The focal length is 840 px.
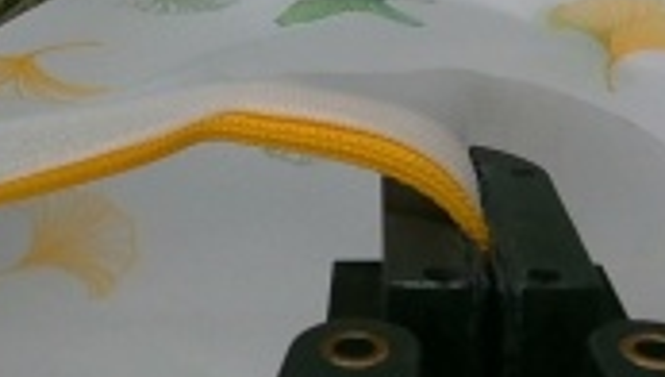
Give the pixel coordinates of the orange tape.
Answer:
(213,128)

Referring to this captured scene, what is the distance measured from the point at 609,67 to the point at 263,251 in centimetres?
13.5

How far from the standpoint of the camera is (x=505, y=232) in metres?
0.088

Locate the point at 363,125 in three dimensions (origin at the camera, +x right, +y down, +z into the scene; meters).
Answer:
(0.004, -0.008, 0.099)

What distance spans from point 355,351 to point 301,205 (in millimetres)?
187

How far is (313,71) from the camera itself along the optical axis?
0.305 m

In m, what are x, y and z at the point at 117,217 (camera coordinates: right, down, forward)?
(-0.067, 0.009, 0.269)

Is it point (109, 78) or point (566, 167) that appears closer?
point (566, 167)

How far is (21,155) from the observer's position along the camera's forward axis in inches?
5.28

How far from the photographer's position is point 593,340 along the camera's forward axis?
2.81 inches

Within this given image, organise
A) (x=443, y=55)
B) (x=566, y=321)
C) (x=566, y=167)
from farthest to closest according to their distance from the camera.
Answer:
(x=443, y=55)
(x=566, y=167)
(x=566, y=321)

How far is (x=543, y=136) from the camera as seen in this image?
26.2cm

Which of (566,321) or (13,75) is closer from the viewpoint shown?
(566,321)

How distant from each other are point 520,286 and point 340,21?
0.847 feet

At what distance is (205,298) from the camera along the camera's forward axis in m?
0.242

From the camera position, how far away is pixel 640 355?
0.231ft

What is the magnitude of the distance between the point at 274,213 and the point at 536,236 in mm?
178

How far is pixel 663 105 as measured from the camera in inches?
10.45
